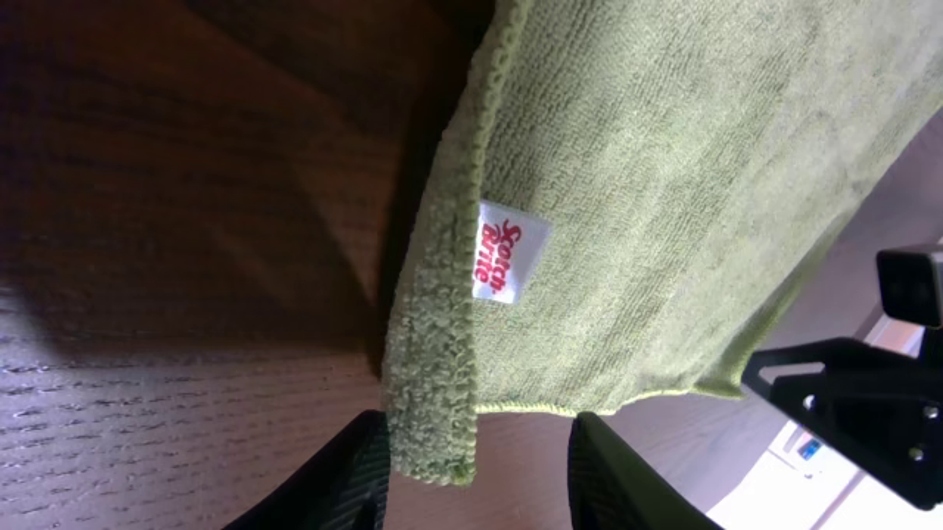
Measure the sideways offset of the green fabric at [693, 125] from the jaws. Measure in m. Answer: 0.066 m to the right
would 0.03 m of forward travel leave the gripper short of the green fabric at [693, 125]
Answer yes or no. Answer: yes
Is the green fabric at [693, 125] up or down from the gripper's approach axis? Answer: up
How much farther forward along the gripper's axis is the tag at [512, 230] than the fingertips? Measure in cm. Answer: approximately 3.5 cm
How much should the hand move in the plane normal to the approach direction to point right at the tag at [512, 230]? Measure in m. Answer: 0.010 m to the right, 0.030 m up
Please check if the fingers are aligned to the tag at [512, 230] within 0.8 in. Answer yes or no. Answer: no
